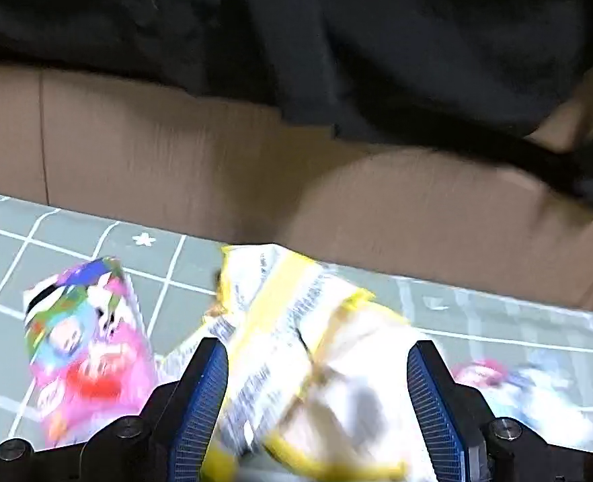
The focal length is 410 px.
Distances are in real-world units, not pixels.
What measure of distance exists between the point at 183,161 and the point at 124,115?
0.04 metres

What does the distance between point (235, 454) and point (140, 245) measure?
14.3 centimetres

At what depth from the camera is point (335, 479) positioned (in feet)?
0.53

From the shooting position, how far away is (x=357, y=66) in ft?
0.61

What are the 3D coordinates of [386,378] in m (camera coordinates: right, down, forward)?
(0.036, 0.056, 0.159)

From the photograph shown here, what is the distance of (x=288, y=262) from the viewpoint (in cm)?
18.3

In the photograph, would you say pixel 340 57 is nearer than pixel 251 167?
Yes

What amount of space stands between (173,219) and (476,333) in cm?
21.0

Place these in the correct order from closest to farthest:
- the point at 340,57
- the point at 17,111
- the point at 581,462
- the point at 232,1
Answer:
1. the point at 581,462
2. the point at 232,1
3. the point at 340,57
4. the point at 17,111

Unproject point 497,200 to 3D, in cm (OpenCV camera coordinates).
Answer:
(13.0, -2.6, 24.4)

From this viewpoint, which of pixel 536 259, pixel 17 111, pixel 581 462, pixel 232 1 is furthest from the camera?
pixel 536 259

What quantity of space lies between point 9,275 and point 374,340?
7.85 inches

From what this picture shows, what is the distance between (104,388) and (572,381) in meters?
0.29

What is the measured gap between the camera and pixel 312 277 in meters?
0.18

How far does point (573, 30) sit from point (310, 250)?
8.22 inches

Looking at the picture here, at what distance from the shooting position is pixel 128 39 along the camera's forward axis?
6.80 inches

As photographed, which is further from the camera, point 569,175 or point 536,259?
point 536,259

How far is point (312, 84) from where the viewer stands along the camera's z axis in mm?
157

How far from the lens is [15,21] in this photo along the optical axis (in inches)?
6.36

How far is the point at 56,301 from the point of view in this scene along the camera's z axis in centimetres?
16.3

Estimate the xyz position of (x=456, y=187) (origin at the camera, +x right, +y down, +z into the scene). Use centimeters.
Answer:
(9.8, -3.3, 23.9)

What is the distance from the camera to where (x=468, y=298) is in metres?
0.27
